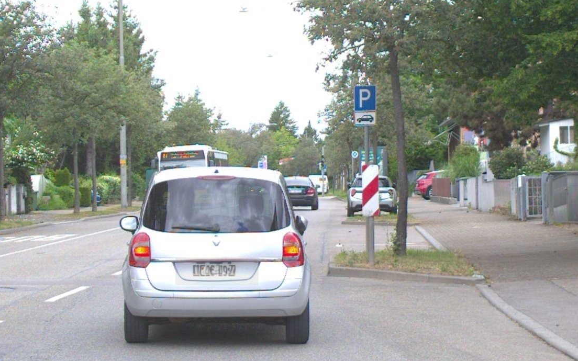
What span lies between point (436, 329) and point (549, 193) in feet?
106

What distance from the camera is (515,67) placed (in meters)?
30.0

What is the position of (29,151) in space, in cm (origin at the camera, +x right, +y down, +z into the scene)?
(-1043, -114, 7180)

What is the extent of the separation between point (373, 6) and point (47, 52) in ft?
91.5

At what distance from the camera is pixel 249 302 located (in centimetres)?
1491

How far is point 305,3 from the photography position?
92.3 ft

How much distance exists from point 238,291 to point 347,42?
37.8ft

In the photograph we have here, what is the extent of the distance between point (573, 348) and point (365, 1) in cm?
1096

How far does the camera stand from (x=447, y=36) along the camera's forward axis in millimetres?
26251

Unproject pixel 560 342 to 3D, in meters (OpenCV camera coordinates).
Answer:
(2.46, 1.46, 16.33)

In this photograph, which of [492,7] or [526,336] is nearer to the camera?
[526,336]

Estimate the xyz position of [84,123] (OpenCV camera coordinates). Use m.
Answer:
(-7.72, -2.12, 67.39)

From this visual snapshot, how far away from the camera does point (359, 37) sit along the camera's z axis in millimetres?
27444

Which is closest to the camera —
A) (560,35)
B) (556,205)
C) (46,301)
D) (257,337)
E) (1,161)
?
(257,337)

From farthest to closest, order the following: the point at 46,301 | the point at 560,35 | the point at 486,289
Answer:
the point at 560,35 > the point at 486,289 > the point at 46,301

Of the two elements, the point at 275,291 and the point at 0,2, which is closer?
the point at 275,291

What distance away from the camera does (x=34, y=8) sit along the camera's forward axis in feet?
176

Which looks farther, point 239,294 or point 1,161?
point 1,161

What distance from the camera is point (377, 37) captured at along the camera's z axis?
2604 cm

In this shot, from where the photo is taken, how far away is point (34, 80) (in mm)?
54179

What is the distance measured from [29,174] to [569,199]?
33884 millimetres

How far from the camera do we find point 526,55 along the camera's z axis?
29588 millimetres

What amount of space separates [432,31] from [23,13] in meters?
28.4
